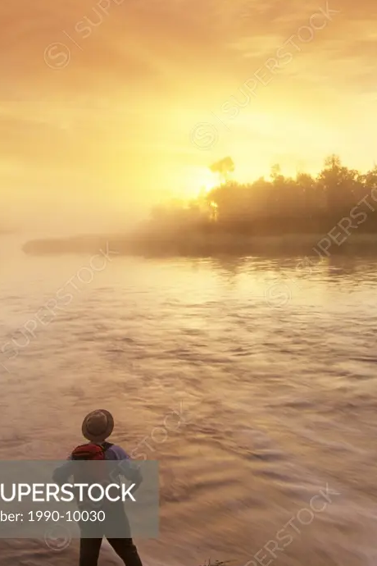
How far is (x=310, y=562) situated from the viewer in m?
10.4

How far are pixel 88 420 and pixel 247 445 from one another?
9.47m

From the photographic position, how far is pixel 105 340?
34177 millimetres

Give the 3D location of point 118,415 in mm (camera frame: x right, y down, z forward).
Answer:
(-2100, 3966, 20183)

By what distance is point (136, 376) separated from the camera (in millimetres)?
25651

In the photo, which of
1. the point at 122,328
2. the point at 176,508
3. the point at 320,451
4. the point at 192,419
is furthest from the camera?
the point at 122,328

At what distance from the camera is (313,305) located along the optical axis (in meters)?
43.0

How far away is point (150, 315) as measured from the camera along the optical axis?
141 feet

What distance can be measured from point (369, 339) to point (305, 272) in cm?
4079

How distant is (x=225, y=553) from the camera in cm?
1080

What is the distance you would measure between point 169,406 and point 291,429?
4614 millimetres

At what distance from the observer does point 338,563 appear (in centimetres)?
1041

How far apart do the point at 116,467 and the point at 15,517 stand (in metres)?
5.23

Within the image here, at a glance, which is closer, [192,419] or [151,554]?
[151,554]

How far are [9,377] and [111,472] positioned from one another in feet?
62.8

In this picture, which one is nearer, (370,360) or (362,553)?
(362,553)

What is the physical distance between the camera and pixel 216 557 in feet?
35.0

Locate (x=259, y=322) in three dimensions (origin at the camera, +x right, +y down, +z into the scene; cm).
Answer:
(404, 226, 3770)

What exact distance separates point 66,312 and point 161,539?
35618mm

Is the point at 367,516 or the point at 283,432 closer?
the point at 367,516

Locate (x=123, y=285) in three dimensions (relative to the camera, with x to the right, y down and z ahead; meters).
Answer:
(-6.50, 0.21, 66.17)

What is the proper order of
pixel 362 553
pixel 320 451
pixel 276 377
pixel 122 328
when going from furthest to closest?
pixel 122 328 > pixel 276 377 > pixel 320 451 > pixel 362 553

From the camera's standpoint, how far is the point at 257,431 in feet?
58.5
